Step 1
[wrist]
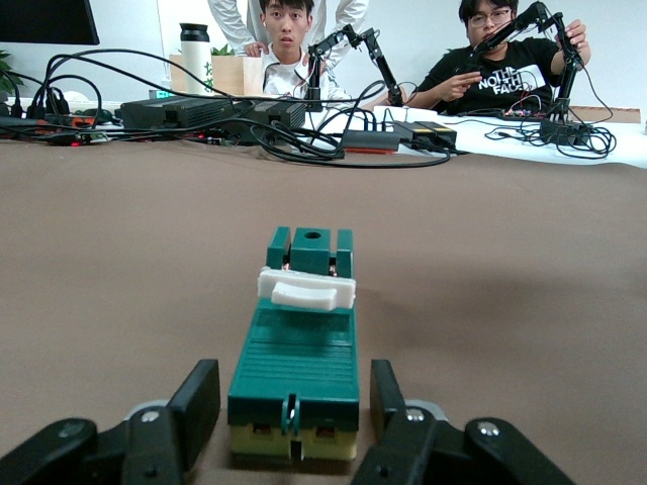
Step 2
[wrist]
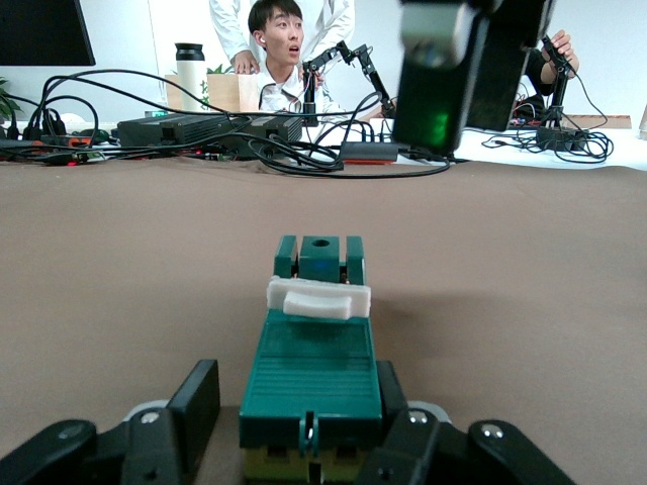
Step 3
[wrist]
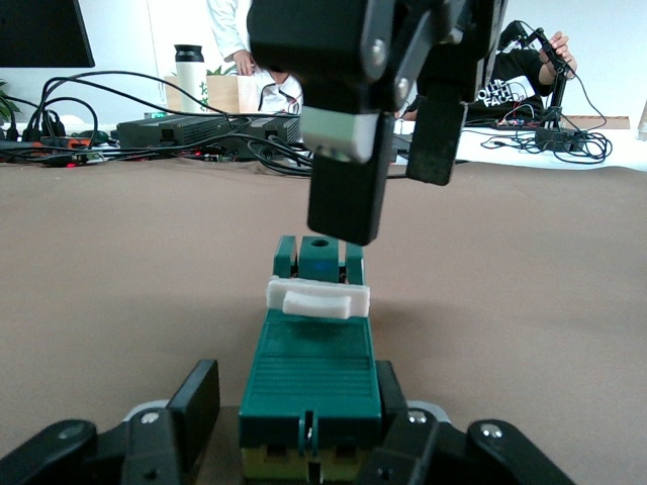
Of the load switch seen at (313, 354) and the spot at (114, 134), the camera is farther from the spot at (114, 134).
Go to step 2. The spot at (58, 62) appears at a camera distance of 28.7 in.
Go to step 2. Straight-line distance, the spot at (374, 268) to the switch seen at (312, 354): 5.5 in.
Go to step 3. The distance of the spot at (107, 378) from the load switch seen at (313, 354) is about 3.8 in.
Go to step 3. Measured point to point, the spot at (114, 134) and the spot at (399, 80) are 37.1 in apart.
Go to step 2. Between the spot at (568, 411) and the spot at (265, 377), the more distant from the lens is the spot at (568, 411).
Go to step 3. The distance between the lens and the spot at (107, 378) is 6.7 in.
